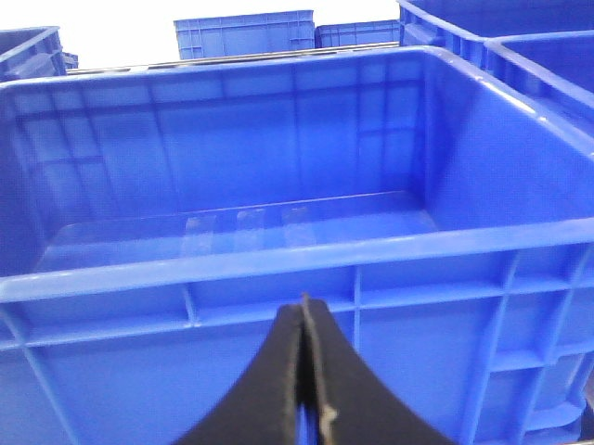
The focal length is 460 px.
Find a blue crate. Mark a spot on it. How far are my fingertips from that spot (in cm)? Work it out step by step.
Where the fingertips would meet: pixel (305, 337), depth ≈ 11.7 cm
Blue crate: pixel (273, 31), depth ≈ 141.5 cm
Forward = object depth − fingertip depth = 141.5 − 11.7 = 129.8 cm
Right of the fingertips ≈ -6.7 cm
Down from the fingertips ≈ -58.6 cm
Straight-line distance = √(forward² + right² + down²) = √(129.8² + (-6.7)² + (-58.6)²) = 142.6 cm
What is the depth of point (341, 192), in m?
0.52
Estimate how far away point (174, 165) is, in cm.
48.0
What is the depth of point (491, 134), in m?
0.34
